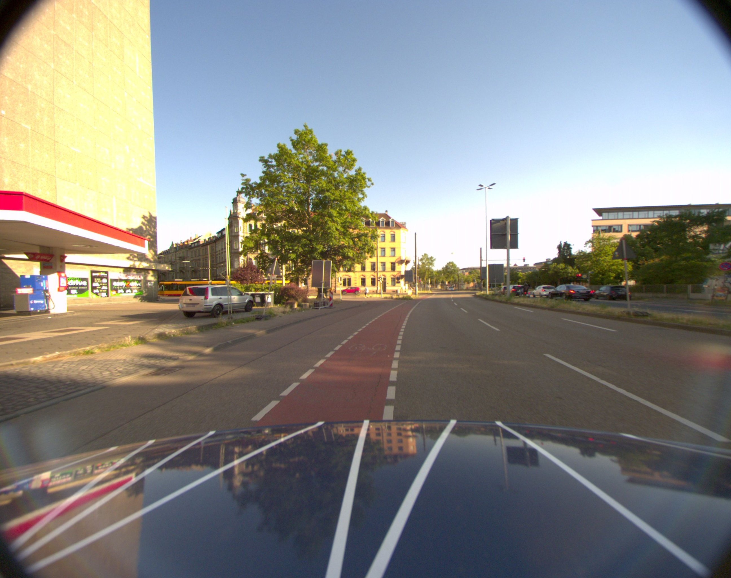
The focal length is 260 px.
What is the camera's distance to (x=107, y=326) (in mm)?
10781

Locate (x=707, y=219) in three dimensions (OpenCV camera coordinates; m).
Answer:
(31.79, -6.70, 23.99)

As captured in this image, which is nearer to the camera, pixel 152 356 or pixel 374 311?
pixel 152 356

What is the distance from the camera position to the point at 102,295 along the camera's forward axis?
75.9 feet

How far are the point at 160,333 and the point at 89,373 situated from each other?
4.16m

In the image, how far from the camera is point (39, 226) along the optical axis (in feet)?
29.0

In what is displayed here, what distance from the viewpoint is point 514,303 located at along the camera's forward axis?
18234mm

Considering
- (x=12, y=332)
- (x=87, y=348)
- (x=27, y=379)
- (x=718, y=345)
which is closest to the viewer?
(x=27, y=379)

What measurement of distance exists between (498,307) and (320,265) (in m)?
13.0

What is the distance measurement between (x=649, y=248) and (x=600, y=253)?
36.3 ft

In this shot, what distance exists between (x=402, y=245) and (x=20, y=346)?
5765cm

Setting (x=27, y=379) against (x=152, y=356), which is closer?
(x=27, y=379)

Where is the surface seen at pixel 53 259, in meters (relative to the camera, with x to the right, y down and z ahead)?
(-16.41, -1.68, 13.43)

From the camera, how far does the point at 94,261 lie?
2204 centimetres

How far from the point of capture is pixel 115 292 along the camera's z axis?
80.0 ft

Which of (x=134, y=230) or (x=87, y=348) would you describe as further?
(x=134, y=230)

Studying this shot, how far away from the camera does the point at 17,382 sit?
459 centimetres

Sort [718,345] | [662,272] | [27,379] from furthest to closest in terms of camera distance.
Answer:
[662,272] > [718,345] > [27,379]

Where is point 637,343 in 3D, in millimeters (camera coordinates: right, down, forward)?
(6949, 1335, 6599)

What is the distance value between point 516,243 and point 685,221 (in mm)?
18042

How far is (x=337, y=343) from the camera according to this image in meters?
7.86

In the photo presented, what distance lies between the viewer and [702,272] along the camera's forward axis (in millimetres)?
23856

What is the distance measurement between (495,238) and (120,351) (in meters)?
25.1
